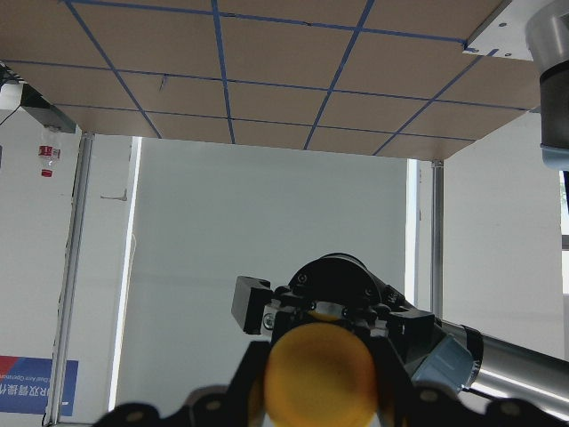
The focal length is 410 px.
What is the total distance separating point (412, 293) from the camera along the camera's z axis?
2.447 m

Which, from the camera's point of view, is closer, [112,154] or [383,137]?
[383,137]

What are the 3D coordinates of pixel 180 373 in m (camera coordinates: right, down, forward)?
(-0.595, 0.901, 2.333)

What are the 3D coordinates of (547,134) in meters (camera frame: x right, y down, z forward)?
(0.377, -0.114, 0.595)

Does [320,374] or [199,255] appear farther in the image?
[199,255]

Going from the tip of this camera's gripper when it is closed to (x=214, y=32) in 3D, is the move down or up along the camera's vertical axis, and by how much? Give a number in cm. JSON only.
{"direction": "up", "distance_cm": 38.0}

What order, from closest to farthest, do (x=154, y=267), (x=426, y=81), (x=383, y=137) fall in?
(x=426, y=81) → (x=383, y=137) → (x=154, y=267)

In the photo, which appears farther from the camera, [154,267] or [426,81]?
[154,267]

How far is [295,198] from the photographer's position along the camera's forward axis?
2.469 meters

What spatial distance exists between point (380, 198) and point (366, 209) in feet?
0.361

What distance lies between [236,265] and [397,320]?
7.217 feet

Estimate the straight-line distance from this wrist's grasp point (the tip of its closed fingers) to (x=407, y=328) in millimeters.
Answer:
118

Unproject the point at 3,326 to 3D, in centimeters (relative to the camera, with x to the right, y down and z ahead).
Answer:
(-160.2, 63.6, 232.4)

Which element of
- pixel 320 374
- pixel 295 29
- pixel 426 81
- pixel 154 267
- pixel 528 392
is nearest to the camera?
pixel 320 374

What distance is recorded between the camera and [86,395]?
2315 mm

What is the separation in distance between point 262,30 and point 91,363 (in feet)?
7.392

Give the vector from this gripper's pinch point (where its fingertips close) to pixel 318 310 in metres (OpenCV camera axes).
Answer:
(0.008, 0.001, 0.093)

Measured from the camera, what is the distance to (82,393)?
231.3 centimetres

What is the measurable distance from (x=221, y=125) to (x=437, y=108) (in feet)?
1.962

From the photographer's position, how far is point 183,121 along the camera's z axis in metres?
1.202

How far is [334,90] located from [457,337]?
24.14 inches

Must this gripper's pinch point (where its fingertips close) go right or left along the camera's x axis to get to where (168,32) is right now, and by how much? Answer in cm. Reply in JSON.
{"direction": "left", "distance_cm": 22.4}

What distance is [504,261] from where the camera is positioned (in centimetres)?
255.8

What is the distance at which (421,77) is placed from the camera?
2.816 ft

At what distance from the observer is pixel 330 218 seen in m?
2.472

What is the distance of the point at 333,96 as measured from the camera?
97.7 centimetres

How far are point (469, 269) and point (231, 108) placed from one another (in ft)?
6.680
